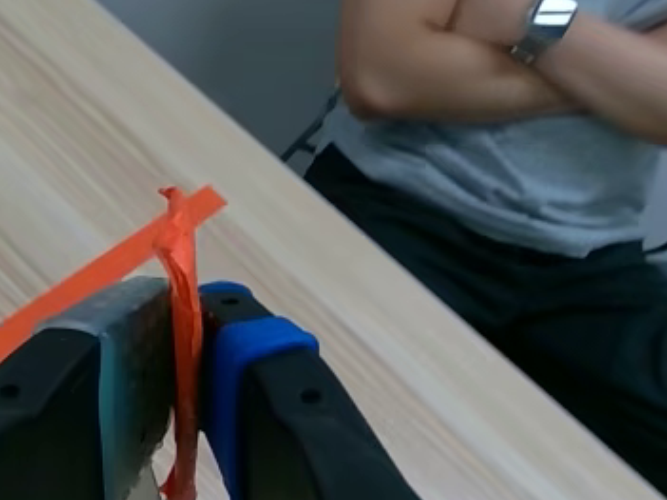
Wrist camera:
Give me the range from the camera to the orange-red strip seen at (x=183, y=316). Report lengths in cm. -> 11.6 cm.
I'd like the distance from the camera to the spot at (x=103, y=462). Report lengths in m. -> 0.101 m.
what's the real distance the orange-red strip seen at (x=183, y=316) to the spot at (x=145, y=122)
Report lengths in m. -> 0.436 m.
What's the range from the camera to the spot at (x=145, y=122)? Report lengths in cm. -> 52.5 cm.
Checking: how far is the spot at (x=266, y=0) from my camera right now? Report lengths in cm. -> 98.5 cm.
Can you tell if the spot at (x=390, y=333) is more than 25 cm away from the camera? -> Yes.
